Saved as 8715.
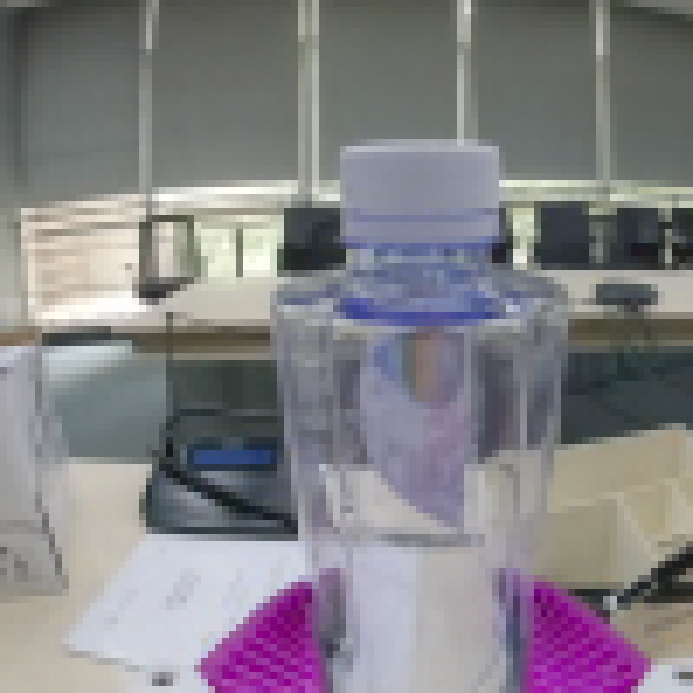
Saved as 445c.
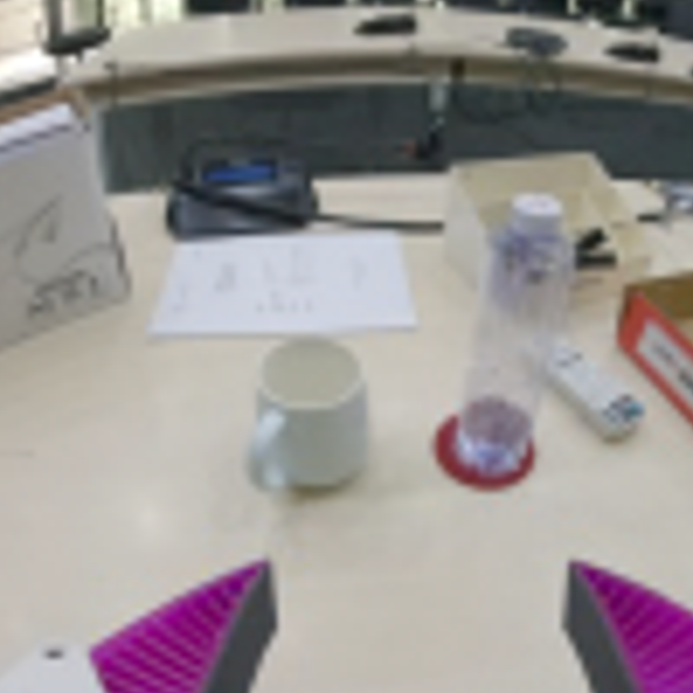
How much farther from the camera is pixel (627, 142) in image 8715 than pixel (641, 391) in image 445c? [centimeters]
455
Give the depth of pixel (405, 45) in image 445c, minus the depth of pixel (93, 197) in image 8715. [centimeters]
-313
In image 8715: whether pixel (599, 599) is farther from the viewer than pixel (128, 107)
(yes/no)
no
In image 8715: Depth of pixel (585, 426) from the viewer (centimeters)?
215
